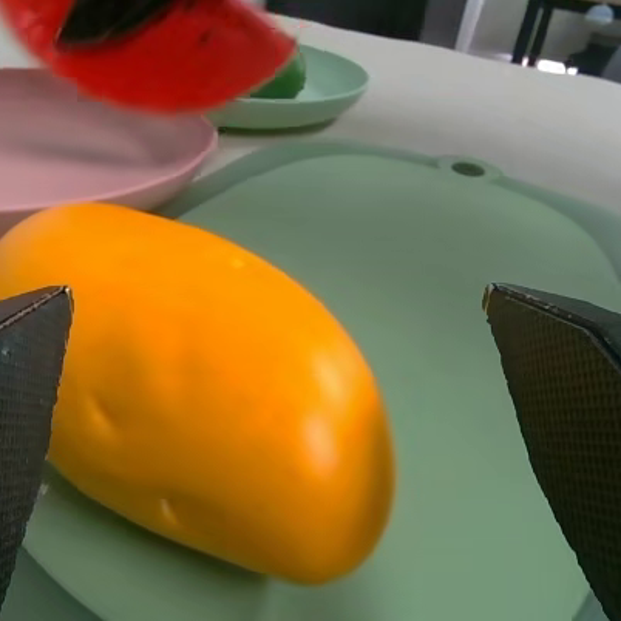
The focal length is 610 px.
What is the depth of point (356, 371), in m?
0.117
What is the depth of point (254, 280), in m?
0.128
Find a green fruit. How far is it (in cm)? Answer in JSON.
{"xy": [289, 84], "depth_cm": 39.9}
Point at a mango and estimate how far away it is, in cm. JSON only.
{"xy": [220, 416], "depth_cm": 10.5}
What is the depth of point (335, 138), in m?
0.386
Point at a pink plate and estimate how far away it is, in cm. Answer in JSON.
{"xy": [20, 158], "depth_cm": 30.6}
